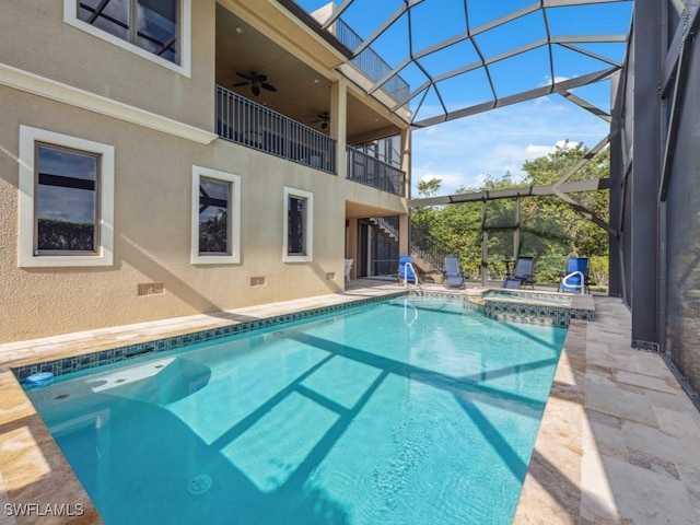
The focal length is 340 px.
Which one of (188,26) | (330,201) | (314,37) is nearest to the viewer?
(188,26)

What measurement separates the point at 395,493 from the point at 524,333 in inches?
201

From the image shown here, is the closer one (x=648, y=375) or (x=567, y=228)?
(x=648, y=375)

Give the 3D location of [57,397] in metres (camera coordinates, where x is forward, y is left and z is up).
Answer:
(3.35, 2.92, -1.35)

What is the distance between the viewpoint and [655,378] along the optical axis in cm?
311

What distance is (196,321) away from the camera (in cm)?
565

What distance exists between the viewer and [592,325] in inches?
217

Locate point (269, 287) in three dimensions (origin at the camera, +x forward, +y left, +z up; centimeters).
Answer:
(755, 181, -55)

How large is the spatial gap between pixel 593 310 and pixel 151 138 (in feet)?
27.1

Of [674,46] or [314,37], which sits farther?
[314,37]

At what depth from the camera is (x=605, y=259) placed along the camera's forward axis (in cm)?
1095

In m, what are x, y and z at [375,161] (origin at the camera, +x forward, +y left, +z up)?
(11.77, -0.90, 3.55)

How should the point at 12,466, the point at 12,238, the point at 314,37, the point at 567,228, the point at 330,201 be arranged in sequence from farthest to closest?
the point at 567,228
the point at 330,201
the point at 314,37
the point at 12,238
the point at 12,466

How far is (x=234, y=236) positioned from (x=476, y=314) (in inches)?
230

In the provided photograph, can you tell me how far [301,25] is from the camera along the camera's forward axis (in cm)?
720

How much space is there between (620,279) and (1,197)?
12302mm

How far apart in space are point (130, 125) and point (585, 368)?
6883 mm

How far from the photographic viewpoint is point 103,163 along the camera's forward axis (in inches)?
194

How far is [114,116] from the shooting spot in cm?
501

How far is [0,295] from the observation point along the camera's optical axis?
4.11m

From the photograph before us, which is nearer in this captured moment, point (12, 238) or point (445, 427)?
point (445, 427)

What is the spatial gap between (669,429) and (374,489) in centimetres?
202

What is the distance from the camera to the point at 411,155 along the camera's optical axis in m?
12.8
